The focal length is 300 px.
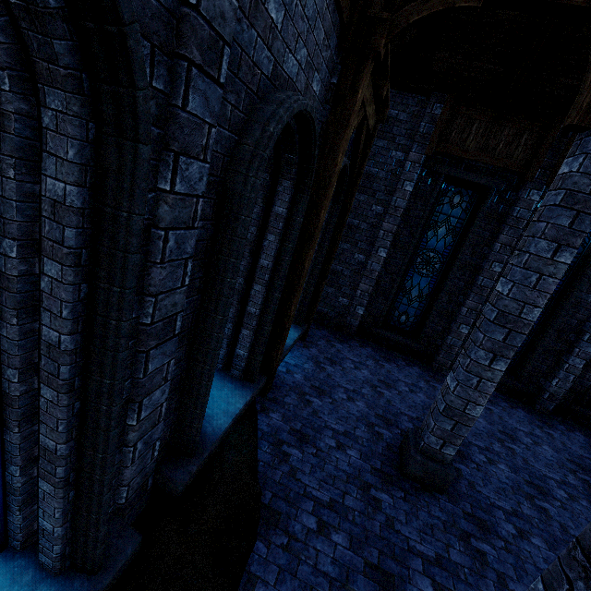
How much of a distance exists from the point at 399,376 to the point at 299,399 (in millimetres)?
3555

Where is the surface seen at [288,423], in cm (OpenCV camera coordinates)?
(-13, 233, 538)

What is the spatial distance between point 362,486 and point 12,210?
17.1 ft

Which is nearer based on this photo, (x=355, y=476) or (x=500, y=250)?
(x=355, y=476)

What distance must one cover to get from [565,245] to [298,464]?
4746 millimetres

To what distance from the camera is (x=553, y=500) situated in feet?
18.0

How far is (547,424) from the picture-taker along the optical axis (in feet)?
26.7

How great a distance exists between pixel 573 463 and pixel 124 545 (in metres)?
9.11

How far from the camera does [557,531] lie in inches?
191

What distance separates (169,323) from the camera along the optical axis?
2434mm

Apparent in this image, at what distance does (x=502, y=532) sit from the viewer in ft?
14.9

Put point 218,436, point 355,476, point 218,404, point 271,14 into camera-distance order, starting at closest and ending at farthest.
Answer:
point 271,14, point 218,436, point 218,404, point 355,476

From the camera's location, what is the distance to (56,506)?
2020mm

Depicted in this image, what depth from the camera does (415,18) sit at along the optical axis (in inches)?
150

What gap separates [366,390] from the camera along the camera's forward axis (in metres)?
7.13

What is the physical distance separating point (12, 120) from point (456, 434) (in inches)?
229

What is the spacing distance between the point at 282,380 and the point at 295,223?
12.2ft

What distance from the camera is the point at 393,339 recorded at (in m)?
9.48

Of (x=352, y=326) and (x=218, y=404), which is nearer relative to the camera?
(x=218, y=404)

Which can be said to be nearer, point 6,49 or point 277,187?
point 6,49

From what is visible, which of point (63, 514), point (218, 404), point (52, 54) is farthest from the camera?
point (218, 404)

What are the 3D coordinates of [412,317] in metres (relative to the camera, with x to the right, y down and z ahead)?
(3.78, 0.70, 9.56)

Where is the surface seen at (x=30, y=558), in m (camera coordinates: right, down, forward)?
(-2.07, 2.05, 2.30)
